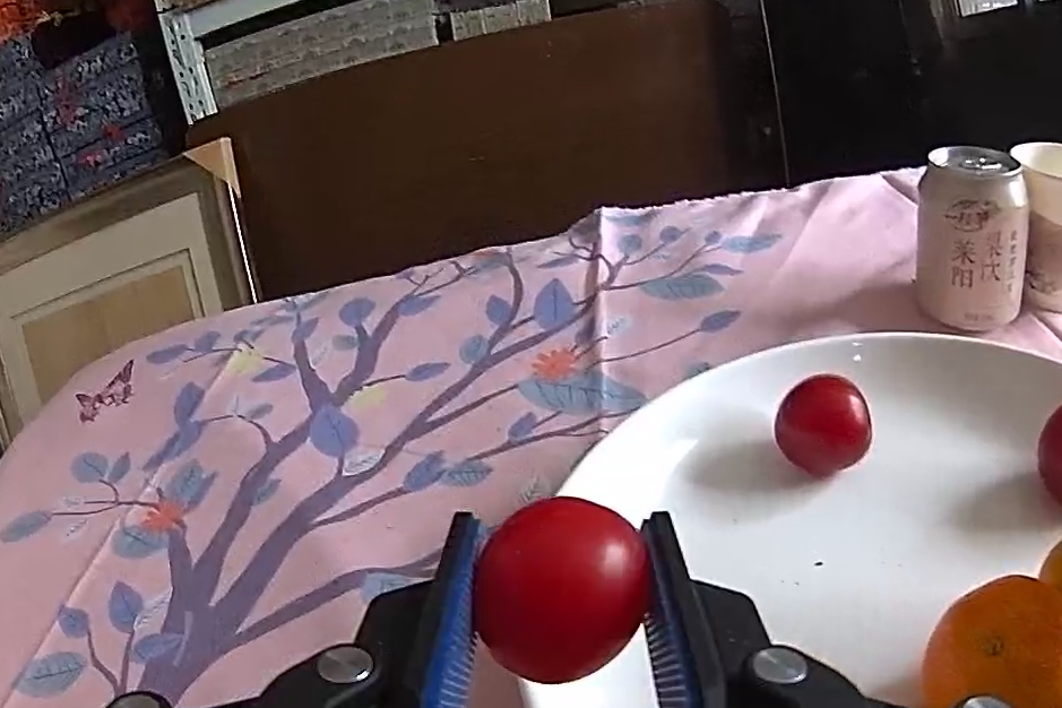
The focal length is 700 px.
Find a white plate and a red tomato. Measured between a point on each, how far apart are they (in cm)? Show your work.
White plate: at (847, 566), depth ≈ 22.0 cm
Red tomato: at (564, 570), depth ≈ 10.0 cm
Difference in the image plane ≈ 10.7 cm
Depth difference = 22.0 - 10.0 = 12.0 cm
Straight-line distance = √(difference in the image plane² + depth difference²) = √(10.7² + 12.0²) = 16.1 cm
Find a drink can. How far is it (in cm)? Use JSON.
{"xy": [973, 192], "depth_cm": 30.0}
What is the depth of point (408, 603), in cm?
9.2
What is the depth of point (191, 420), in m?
0.400
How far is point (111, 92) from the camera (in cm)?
101.4
